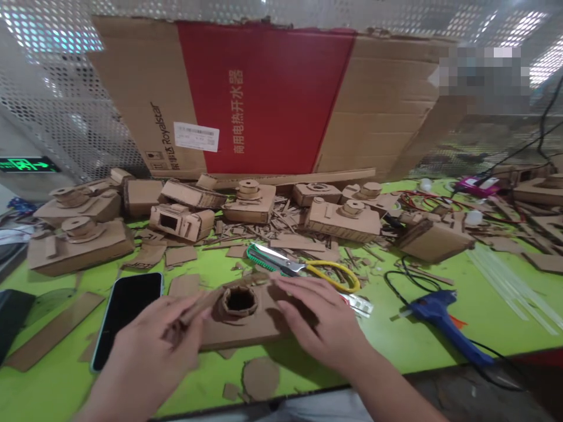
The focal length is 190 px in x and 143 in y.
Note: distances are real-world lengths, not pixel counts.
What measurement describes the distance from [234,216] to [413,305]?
0.403m

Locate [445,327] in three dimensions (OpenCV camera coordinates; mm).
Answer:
(254, 241, 322)

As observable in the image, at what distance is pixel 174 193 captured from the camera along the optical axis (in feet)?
1.305

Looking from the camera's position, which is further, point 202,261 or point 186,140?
point 186,140

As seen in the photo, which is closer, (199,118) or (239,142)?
(199,118)

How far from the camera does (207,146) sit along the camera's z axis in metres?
0.453

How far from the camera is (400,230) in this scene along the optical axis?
53.5 centimetres

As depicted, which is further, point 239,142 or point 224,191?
point 224,191

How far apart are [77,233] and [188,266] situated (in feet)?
0.700

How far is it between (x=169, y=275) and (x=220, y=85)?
1.622ft

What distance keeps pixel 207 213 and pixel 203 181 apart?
124 mm

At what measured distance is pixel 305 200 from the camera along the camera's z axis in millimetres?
514

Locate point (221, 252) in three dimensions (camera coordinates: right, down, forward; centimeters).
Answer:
(-13.0, 12.0, 39.8)

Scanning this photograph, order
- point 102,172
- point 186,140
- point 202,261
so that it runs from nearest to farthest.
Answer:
point 202,261 → point 186,140 → point 102,172

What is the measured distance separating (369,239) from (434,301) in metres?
0.166

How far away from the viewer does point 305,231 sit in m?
0.478

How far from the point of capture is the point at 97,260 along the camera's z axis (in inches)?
12.72

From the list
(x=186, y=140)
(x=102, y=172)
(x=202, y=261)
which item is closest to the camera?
(x=202, y=261)

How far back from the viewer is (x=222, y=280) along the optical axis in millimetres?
346

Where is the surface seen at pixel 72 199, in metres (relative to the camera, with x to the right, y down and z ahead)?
(-0.426, -0.031, 0.343)

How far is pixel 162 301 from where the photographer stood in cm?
21.6

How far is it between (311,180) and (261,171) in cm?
14.8

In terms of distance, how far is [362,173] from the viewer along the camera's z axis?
22.89 inches
